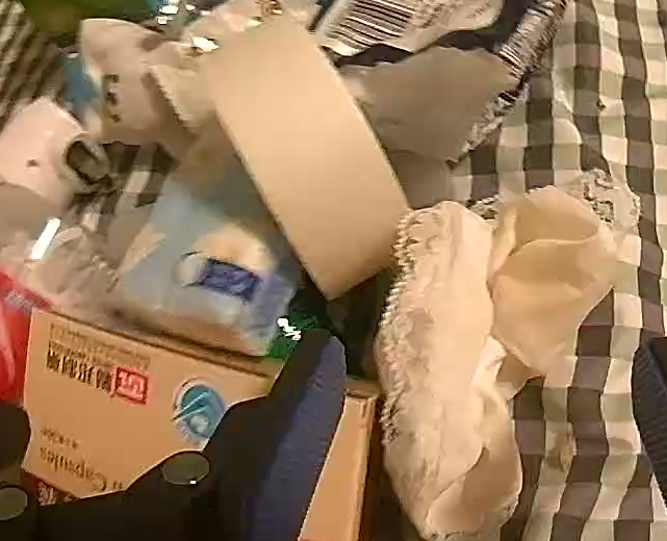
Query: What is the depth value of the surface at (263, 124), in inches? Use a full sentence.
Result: Measured from the camera, the surface at (263, 124) is 5.7in away.
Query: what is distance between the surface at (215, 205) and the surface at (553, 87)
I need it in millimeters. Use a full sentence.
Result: Going straight from the surface at (215, 205) to the surface at (553, 87) covers 124mm.
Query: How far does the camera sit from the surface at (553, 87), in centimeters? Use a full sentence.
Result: The z-distance from the camera to the surface at (553, 87) is 20.8cm.
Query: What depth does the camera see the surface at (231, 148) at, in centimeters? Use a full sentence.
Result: Looking through the camera, the surface at (231, 148) is about 17.7cm away.
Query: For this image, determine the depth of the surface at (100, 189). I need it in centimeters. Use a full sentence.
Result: From the lens, the surface at (100, 189) is about 25.4cm away.
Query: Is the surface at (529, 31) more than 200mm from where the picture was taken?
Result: nope
